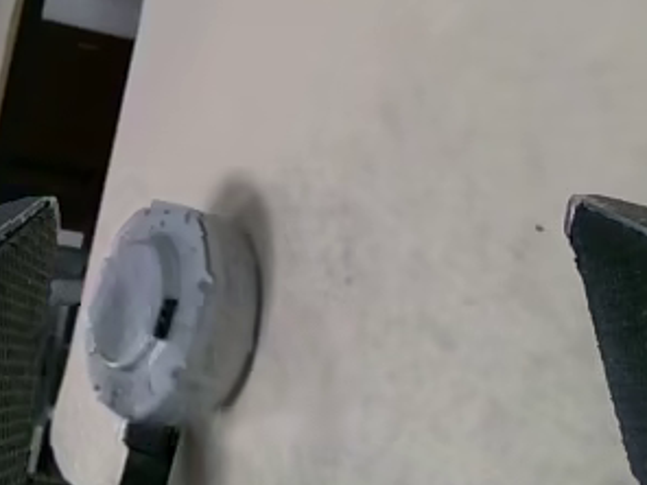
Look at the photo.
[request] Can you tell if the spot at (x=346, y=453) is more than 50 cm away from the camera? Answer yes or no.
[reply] no
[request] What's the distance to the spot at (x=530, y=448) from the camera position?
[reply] about 19.7 cm
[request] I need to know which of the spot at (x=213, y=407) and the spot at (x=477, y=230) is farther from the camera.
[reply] the spot at (x=213, y=407)
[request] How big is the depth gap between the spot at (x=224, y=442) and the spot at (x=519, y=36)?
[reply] about 13.5 cm
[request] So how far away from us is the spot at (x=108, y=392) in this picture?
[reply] about 37.7 cm
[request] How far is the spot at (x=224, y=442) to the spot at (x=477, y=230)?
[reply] about 17.2 cm
